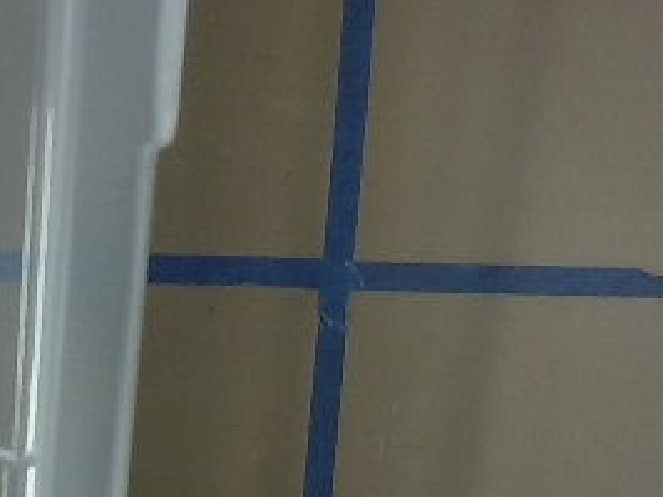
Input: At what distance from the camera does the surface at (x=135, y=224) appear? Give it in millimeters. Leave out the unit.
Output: 358
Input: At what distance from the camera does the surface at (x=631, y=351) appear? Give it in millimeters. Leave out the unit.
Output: 401
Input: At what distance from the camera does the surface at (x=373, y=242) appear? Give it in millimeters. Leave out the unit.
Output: 374
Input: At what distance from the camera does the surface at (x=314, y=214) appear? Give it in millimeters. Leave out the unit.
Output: 368
